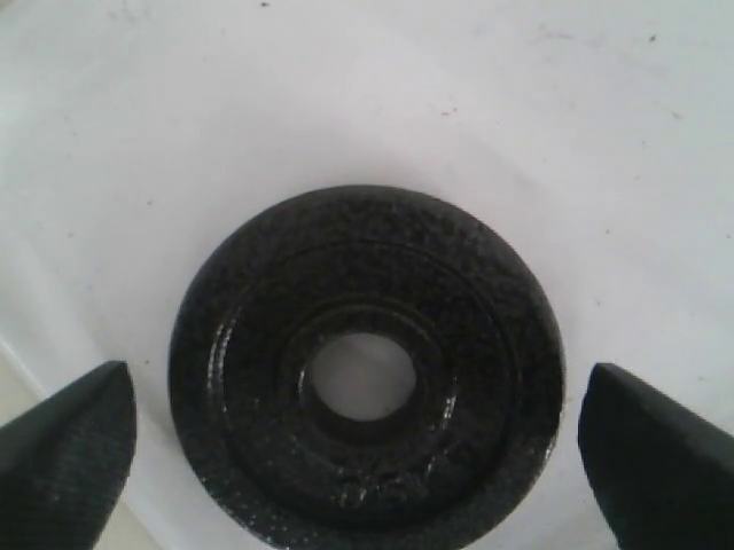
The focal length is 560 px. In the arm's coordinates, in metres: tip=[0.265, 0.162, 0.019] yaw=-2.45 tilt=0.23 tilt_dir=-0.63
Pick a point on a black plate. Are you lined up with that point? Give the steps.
Black plate: pixel (482, 332)
Spot straight below the gripper: (366, 365)
Offset right in the picture ≈ 0.026 m
Offset up in the picture ≈ 0.012 m
Picture right, in the arm's axes = (cos(yaw), sin(yaw)) = (cos(-2.45), sin(-2.45)) = (-0.770, -0.638)
Picture up, in the arm's axes = (-sin(yaw), cos(yaw)) = (0.638, -0.770)
Move = offset right × picture right + offset up × picture up = 0.026 × (-0.770, -0.638) + 0.012 × (0.638, -0.770) = (-0.012, -0.026) m
New position = tip + move = (0.265, 0.162) + (-0.012, -0.026) = (0.253, 0.136) m
Distance to move = √((-0.012)² + (-0.026)²) = 0.029 m
Lined up (within 0.02 m)? 0.029 ≥ 0.02, so no
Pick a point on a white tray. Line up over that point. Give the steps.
White tray: pixel (345, 93)
Spot straight below the gripper: (366, 365)
Offset right in the picture ≈ -0.007 m
Offset up in the picture ≈ 0.067 m
Picture right, in the arm's axes = (cos(yaw), sin(yaw)) = (cos(-2.45), sin(-2.45)) = (-0.770, -0.638)
Picture up, in the arm's axes = (-sin(yaw), cos(yaw)) = (0.638, -0.770)
Move = offset right × picture right + offset up × picture up = -0.007 × (-0.770, -0.638) + 0.067 × (0.638, -0.770) = (0.048, -0.047) m
New position = tip + move = (0.265, 0.162) + (0.048, -0.047) = (0.313, 0.115) m
Distance to move = √(0.048² + (-0.047)²) = 0.067 m
Lined up to begin with (within 0.02 m)? 0.067 ≥ 0.02, so no
